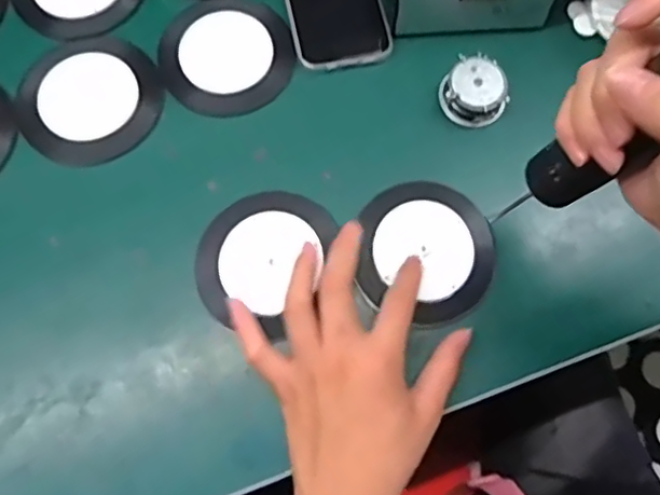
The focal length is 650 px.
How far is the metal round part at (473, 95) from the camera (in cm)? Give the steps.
Edge pixels: (475, 54), (475, 128)
Actual size ≈ 5.5 cm
Size in pixels = 128 - 54 = 74 px
Depth = focal length × actual size / size in pixels = 650 × 5.5 / 74 = 48.3 cm
